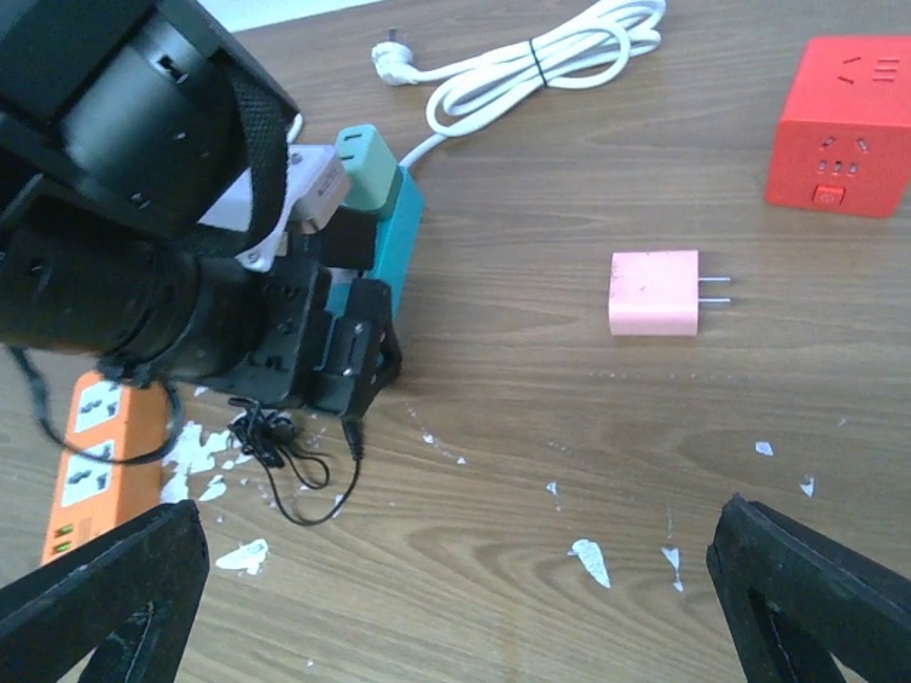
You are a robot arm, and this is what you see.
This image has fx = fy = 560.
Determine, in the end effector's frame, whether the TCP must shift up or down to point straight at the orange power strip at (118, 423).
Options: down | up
down
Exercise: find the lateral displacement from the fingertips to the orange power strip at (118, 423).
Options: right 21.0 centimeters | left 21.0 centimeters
left 21.0 centimeters
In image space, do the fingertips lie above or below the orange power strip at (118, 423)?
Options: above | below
below
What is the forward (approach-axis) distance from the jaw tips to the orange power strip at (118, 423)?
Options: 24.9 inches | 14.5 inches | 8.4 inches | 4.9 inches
8.4 inches
